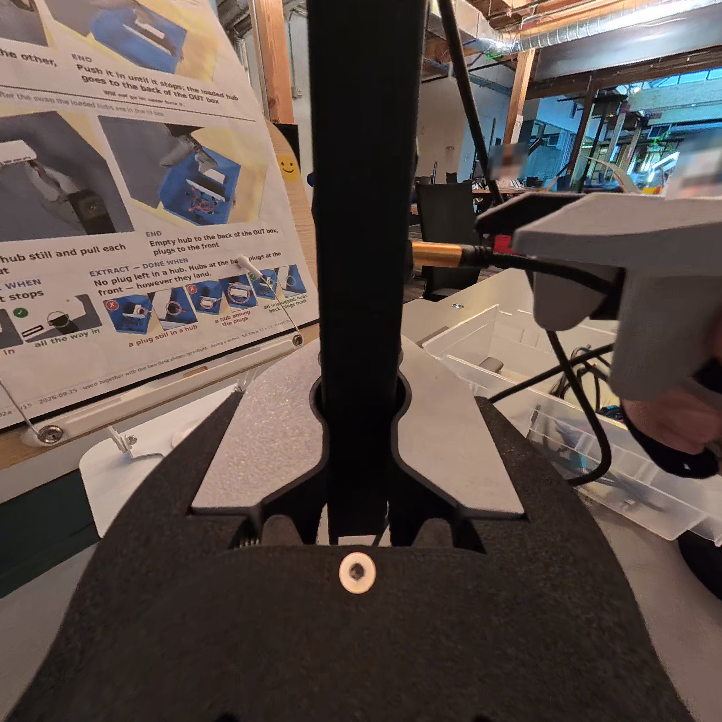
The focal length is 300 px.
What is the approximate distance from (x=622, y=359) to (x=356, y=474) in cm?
8.9

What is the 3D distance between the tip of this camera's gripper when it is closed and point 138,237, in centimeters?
21.3

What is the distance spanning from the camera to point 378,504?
10.2 cm

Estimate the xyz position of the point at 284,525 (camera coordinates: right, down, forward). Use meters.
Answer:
(-0.015, 0.032, 0.059)

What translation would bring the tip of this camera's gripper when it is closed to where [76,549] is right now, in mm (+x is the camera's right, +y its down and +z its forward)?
(-250, 175, 124)

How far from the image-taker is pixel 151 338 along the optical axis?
239 mm

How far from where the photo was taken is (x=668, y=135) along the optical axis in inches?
196.12

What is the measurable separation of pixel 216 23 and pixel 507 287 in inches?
38.39

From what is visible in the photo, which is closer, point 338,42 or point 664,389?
point 338,42

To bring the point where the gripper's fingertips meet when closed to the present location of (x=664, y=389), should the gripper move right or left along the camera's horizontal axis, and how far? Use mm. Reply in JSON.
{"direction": "right", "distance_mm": 97}

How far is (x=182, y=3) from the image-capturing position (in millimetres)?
276

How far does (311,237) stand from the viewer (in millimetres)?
339

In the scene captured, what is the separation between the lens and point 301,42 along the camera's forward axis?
4.08 meters

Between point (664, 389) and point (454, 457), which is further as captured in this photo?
point (664, 389)

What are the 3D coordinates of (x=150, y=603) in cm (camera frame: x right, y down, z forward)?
(-3.1, 3.6, 4.5)

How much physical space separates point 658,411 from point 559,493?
105 mm

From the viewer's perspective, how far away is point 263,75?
91.75 inches

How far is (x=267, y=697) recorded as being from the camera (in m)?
0.04

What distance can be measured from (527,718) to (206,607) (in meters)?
0.04

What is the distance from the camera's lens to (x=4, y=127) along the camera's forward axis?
0.624ft

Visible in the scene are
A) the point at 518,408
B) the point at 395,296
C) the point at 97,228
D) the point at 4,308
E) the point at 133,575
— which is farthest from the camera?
the point at 518,408

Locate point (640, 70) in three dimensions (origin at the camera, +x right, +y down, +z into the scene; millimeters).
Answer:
(4098, -4264, 4440)

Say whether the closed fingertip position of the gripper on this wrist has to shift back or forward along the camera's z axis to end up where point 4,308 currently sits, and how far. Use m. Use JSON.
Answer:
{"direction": "forward", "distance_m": 0.047}

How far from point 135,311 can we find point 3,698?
0.26 m

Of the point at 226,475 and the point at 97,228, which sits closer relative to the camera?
the point at 226,475

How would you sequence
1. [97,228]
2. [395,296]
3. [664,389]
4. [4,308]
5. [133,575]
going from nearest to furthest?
[133,575] → [395,296] → [664,389] → [4,308] → [97,228]

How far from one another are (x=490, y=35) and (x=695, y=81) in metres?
3.18
